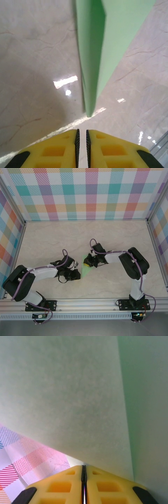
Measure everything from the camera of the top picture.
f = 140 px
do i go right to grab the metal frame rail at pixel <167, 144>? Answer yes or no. yes
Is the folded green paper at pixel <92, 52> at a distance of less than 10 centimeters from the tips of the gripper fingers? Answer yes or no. yes
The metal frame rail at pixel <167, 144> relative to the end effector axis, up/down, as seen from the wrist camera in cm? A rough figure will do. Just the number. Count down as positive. +18
